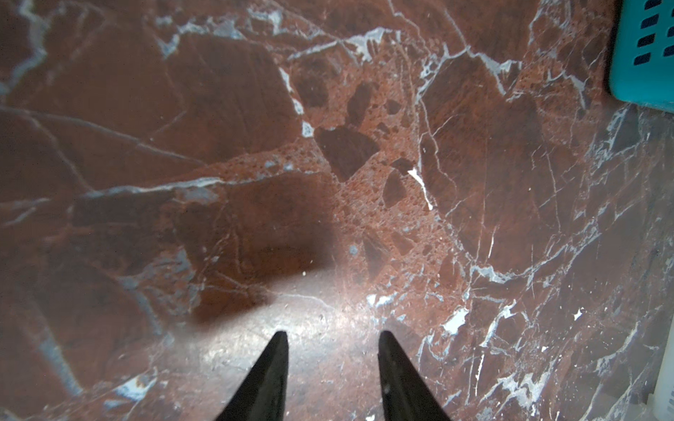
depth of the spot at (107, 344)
9.0 centimetres
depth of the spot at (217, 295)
10.2 centimetres
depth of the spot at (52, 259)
8.0 centimetres
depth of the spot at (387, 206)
12.7 centimetres
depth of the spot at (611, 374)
27.5 centimetres
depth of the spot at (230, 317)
10.5 centimetres
